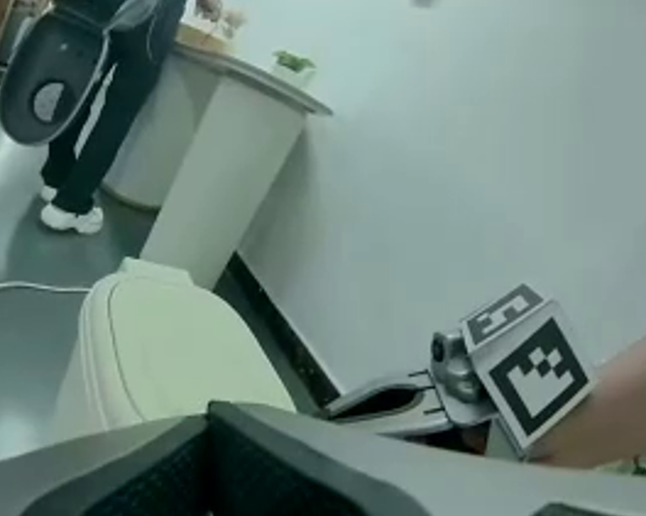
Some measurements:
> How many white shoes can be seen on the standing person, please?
Two shoes
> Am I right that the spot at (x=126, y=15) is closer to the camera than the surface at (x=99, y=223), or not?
yes
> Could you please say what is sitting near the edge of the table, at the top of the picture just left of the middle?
It is a small green plant in a pale pot.
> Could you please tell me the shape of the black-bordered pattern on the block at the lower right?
The black-bordered pattern is square.
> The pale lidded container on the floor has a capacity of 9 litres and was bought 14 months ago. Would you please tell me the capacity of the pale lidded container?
9 litres
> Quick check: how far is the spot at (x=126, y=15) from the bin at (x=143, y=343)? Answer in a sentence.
My estimate is 44 in.
